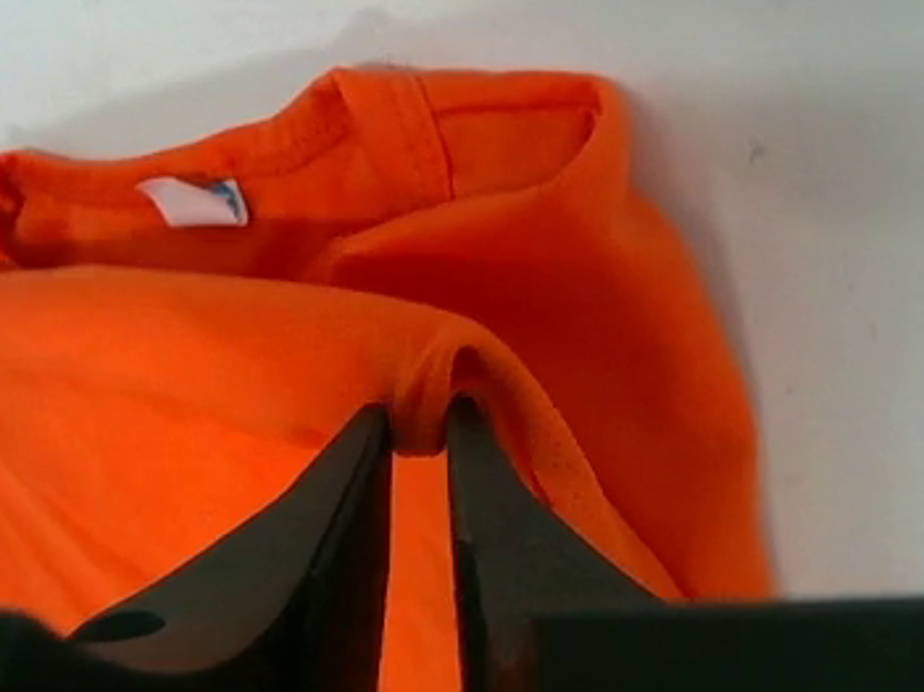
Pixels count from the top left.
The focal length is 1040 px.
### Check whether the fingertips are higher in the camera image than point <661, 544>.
yes

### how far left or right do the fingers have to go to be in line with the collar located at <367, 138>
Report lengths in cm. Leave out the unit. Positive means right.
-1.2

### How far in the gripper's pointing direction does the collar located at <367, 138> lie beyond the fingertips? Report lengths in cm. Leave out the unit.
7.6

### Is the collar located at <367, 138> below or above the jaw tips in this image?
above

